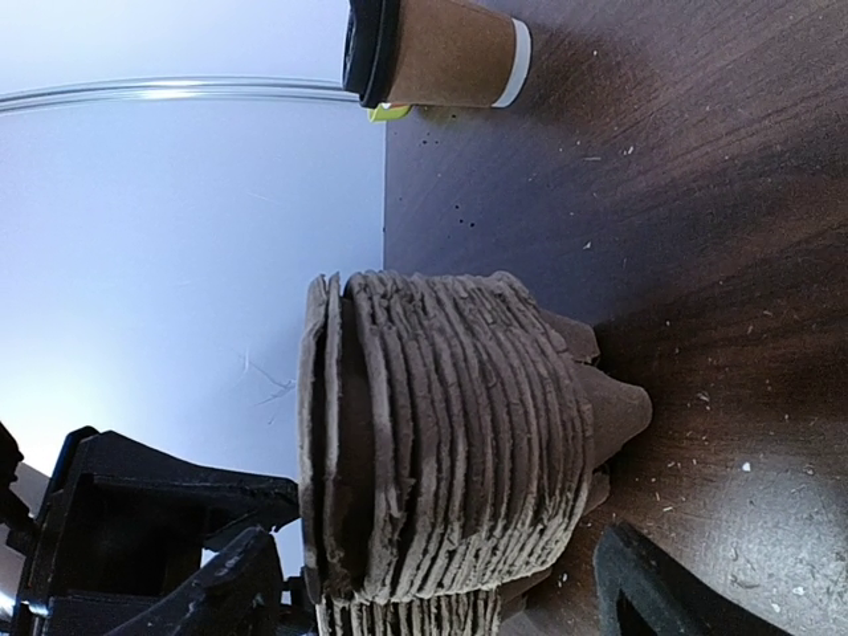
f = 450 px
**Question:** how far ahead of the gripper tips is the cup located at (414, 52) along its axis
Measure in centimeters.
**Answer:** 18.8 cm

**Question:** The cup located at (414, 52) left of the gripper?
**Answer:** yes

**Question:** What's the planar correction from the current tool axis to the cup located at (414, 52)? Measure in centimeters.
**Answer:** 1.0 cm to the left; 13.2 cm up

